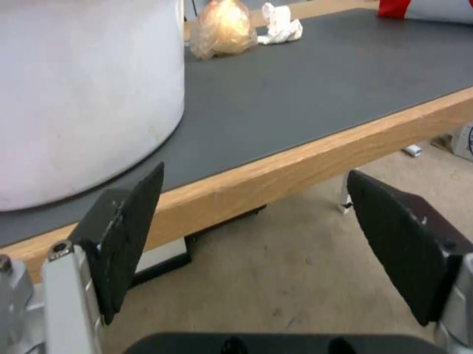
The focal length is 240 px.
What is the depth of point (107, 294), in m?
0.081
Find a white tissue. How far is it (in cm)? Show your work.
Position in the image: (283, 31)
Edges: (268, 23), (302, 28)
Span in the image = sqrt((302 - 268)^2 + (28 - 23)^2) = 34 px
Physical span ≈ 5.9 cm
Distance from the camera = focal length * physical span / span in the image = 240 * 5.9 / 34 = 41.6 cm
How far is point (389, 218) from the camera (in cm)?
9.6
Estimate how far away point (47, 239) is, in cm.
14.0
